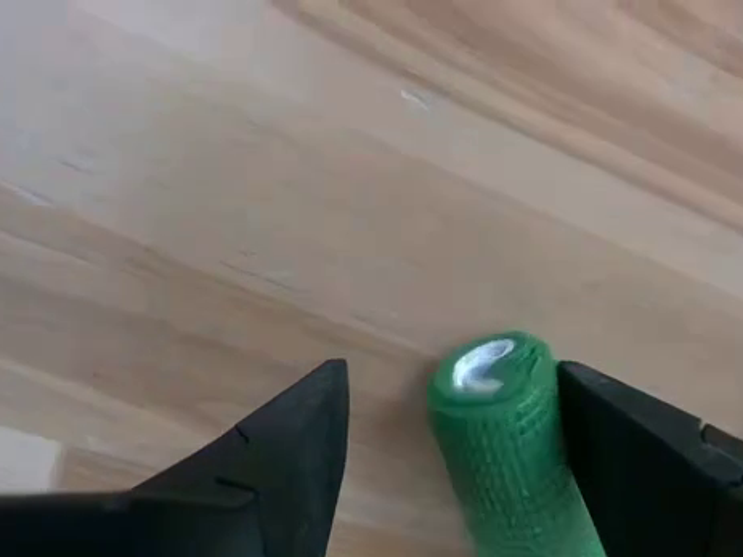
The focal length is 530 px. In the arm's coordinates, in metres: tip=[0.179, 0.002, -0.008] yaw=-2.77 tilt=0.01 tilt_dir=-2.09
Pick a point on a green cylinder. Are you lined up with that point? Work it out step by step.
Green cylinder: pixel (506, 442)
Spot straight below the gripper: (463, 381)
Error right in the picture: about 0.007 m
Error up in the picture: about -0.003 m
Picture right, in the arm's axes = (cos(yaw), sin(yaw)) = (cos(-2.77), sin(-2.77)) = (-0.932, -0.363)
Picture up, in the arm's axes = (-sin(yaw), cos(yaw)) = (0.363, -0.932)
Move = error right * picture right + error up * picture up = 0.007 * (-0.932, -0.363) + (-0.003) * (0.363, -0.932) = (-0.008, 0.000) m
Target = tip + move = (0.179, 0.002) + (-0.008, 0.000) = (0.171, 0.002) m
Length of the move = sqrt((-0.008)^2 + 0.000^2) = 0.008 m
Lined up (within 0.02 m)? 0.008 < 0.02, so yes
